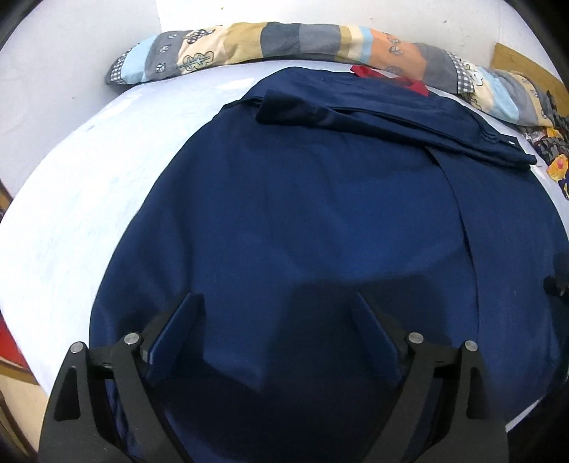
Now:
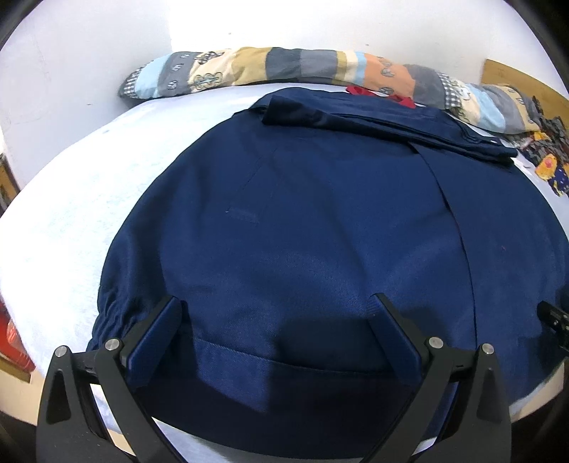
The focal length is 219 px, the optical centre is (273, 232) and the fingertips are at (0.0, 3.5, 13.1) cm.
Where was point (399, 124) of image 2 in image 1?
[413, 121]
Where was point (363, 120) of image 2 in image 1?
[373, 116]
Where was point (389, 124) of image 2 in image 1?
[402, 122]
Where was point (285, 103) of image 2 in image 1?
[282, 99]
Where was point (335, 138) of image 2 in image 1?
[341, 143]
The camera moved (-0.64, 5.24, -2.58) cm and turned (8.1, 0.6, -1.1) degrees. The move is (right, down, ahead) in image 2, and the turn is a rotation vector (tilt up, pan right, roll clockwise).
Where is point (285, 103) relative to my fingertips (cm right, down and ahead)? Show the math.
Match in image 1: (282, 99)
Lens distortion: too large to triangulate
Estimated depth ≈ 23.7 cm
Right of the camera ≈ 1.5 cm
Down from the camera ≈ -16.0 cm
From the fingertips = (right, down, depth) - fingertips = (1.5, -16.0, 23.7) - (0.0, 3.5, 13.1) = (1.5, -19.5, 10.6) cm
Between the fingers? no
